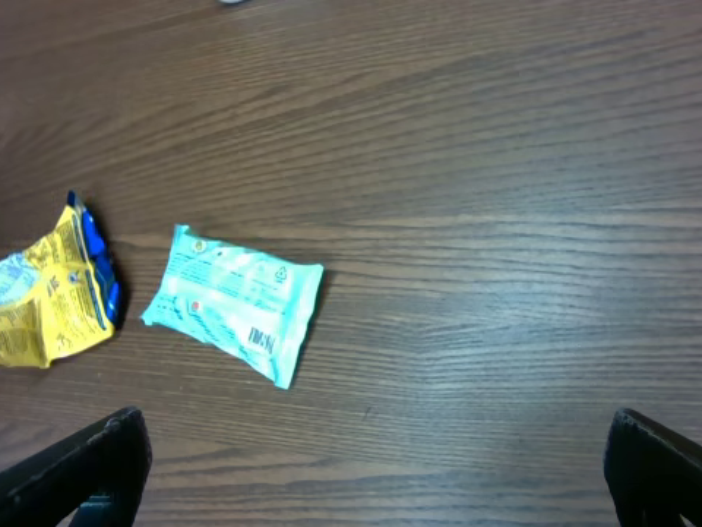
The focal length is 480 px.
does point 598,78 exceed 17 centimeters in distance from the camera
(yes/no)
yes
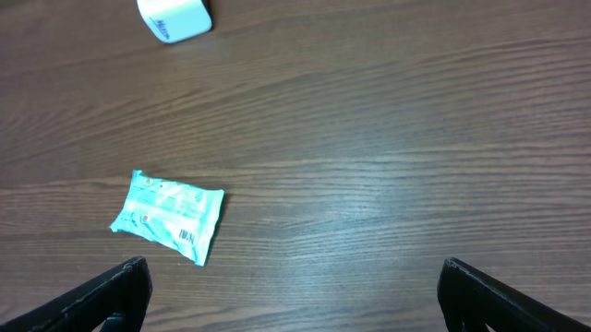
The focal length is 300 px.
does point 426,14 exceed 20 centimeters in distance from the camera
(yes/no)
yes
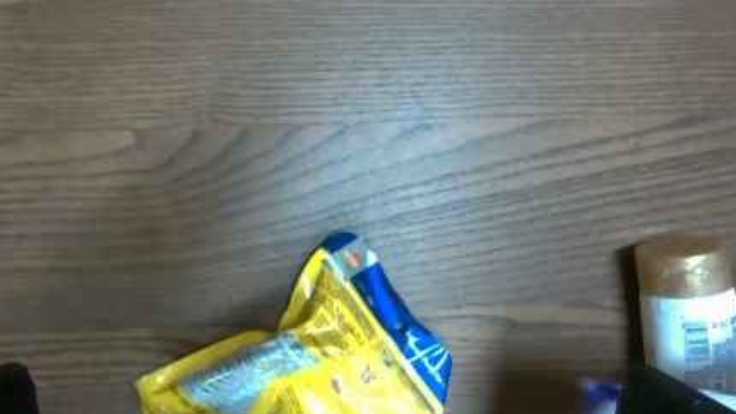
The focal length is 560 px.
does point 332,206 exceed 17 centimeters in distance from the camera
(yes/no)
yes
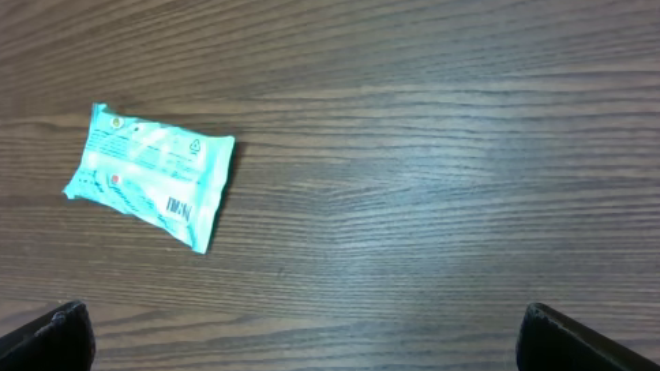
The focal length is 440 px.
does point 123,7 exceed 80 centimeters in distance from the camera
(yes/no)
no
